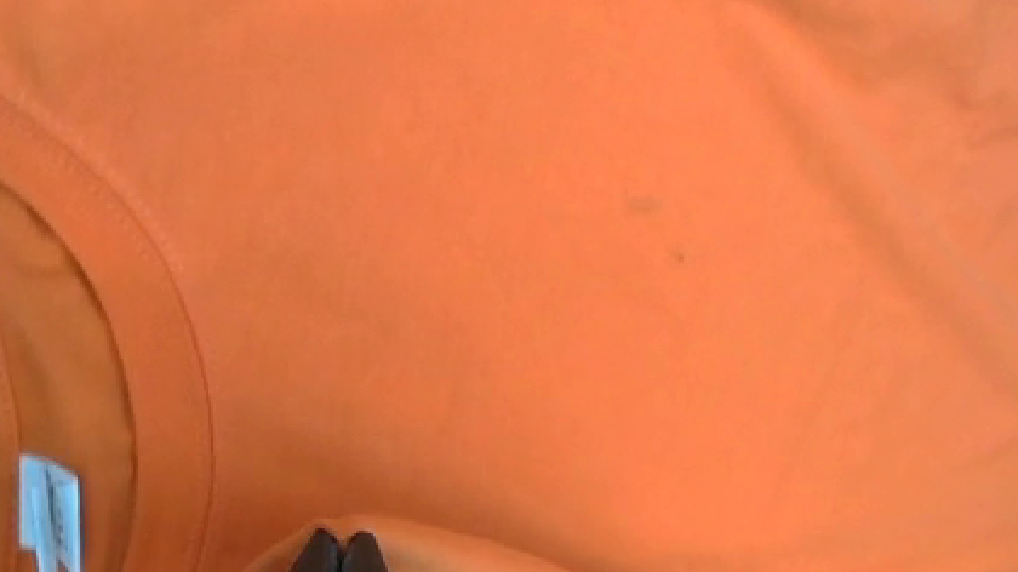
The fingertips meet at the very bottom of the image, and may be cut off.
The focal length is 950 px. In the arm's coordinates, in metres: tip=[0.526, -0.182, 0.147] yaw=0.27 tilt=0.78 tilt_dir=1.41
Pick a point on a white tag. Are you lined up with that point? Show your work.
White tag: pixel (49, 490)
Where the gripper would land if lowered straight down: (192, 427)
Gap right in the picture ≈ -0.037 m
Gap up in the picture ≈ -0.014 m
Picture right, in the arm's axes = (cos(yaw), sin(yaw)) = (cos(0.27), sin(0.27)) = (0.964, 0.267)
Picture up, in the arm's axes = (-sin(yaw), cos(yaw)) = (-0.267, 0.964)
Move = gap right × picture right + gap up × picture up = -0.037 × (0.964, 0.267) + (-0.014) × (-0.267, 0.964) = (-0.032, -0.023) m
Target = tip + move = (0.526, -0.182) + (-0.032, -0.023) = (0.494, -0.205) m
Length of the move = √((-0.032)² + (-0.023)²) = 0.039 m
Lined up (within 0.02 m)? 0.039 ≥ 0.02, so no
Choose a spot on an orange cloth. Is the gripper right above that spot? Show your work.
Orange cloth: pixel (573, 221)
Where the gripper would land if lowered straight down: (192, 427)
Gap right in the picture ≈ 0.118 m
Gap up in the picture ≈ 0.056 m
Picture right, in the arm's axes = (cos(yaw), sin(yaw)) = (cos(0.27), sin(0.27)) = (0.964, 0.267)
Picture up, in the arm's axes = (-sin(yaw), cos(yaw)) = (-0.267, 0.964)
Move = gap right × picture right + gap up × picture up = 0.118 × (0.964, 0.267) + 0.056 × (-0.267, 0.964) = (0.099, 0.085) m
Target = tip + move = (0.526, -0.182) + (0.099, 0.085) = (0.625, -0.097) m
Length of the move = √(0.099² + 0.085²) = 0.130 m
Lined up (within 0.02 m)? 0.130 ≥ 0.02, so no
